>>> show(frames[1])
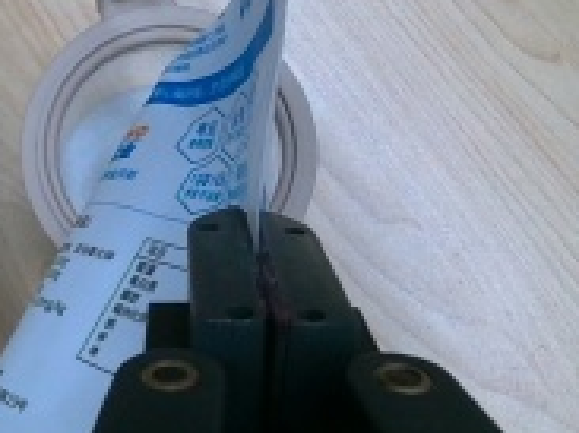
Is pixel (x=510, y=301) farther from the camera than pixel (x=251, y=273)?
Yes
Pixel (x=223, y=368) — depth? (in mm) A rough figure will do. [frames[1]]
Around 75 mm
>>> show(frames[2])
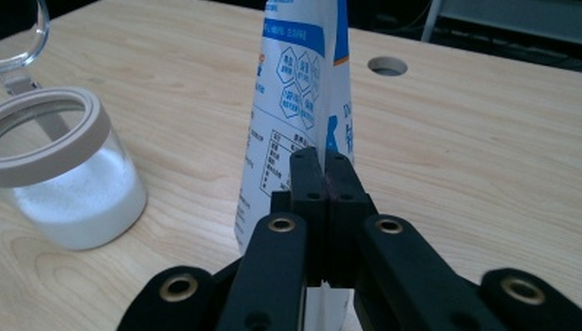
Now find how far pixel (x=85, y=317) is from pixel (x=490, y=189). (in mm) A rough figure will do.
Around 313 mm
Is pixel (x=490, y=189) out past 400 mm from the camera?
No
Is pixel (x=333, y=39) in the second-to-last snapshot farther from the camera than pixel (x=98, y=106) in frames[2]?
Yes
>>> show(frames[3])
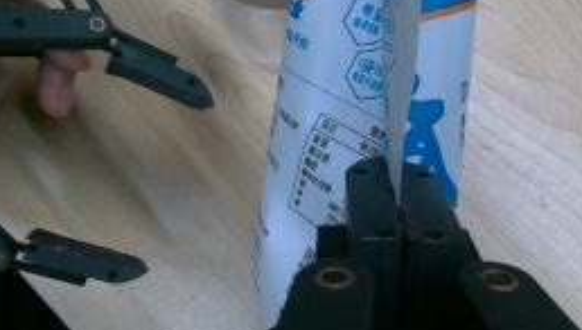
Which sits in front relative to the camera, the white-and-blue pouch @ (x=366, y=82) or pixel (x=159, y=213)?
The white-and-blue pouch @ (x=366, y=82)
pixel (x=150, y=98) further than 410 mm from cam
No
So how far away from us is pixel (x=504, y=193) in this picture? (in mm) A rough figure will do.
Around 243 mm
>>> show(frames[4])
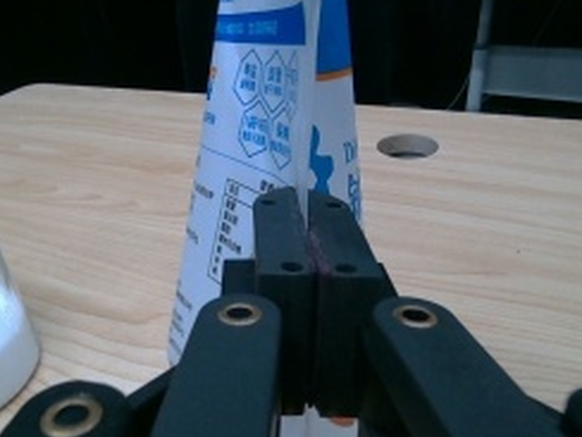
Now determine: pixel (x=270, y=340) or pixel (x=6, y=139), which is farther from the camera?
Pixel (x=6, y=139)
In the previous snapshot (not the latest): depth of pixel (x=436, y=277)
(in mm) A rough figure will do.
Around 78 mm
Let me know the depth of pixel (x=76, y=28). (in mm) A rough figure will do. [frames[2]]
Around 508 mm
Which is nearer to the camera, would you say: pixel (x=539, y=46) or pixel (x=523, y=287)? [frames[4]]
Pixel (x=523, y=287)
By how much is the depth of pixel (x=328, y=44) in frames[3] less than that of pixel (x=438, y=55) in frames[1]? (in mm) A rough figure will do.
164 mm
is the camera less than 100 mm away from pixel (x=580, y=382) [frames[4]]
No
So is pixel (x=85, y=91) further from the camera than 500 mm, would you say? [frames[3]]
No
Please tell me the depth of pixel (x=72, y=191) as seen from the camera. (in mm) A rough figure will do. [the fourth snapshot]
Around 417 mm
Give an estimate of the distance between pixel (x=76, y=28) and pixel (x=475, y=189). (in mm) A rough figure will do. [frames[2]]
Around 608 mm
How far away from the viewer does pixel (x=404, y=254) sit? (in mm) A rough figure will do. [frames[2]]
Around 64 mm
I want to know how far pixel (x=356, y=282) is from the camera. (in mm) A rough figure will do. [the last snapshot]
Around 80 mm
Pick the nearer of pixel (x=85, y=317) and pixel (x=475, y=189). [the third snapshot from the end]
Pixel (x=85, y=317)
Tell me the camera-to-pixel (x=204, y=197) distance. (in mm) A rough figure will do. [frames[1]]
Around 131 mm
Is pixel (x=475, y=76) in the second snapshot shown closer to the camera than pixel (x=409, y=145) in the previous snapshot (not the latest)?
No
